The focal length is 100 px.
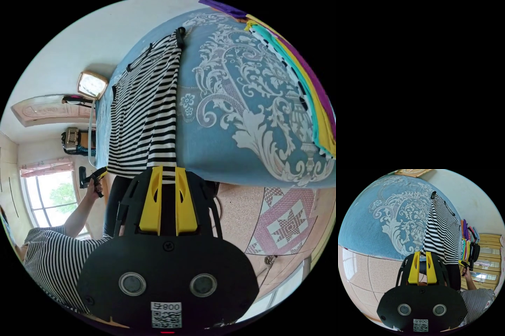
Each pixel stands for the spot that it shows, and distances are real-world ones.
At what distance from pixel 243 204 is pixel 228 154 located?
675mm

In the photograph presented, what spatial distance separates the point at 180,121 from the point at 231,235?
0.948 meters

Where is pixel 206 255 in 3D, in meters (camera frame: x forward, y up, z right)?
(0.039, -0.046, 0.020)

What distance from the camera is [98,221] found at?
2802mm

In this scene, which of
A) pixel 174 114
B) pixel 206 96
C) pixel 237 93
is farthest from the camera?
pixel 174 114

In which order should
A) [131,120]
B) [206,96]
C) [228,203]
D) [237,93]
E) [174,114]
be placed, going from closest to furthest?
1. [237,93]
2. [206,96]
3. [174,114]
4. [131,120]
5. [228,203]

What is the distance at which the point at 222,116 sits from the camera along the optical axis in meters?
0.150

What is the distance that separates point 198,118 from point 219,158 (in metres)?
0.092

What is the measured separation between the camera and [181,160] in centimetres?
22.2

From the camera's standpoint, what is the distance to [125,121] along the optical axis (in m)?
0.388

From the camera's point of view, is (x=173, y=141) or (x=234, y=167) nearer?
(x=234, y=167)

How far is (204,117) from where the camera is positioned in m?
0.175

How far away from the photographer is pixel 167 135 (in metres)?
0.227

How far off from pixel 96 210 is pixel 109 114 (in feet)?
11.891

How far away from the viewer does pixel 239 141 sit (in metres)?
0.136

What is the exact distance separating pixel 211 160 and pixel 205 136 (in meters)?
0.048

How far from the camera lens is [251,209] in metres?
0.531

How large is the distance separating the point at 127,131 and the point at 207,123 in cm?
32.7

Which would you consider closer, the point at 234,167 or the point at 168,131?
the point at 234,167

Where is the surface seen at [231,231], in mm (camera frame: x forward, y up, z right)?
(635, -514, 522)

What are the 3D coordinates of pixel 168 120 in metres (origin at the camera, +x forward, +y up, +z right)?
(0.225, 0.123, -0.002)

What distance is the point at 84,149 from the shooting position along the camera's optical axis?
1970 mm
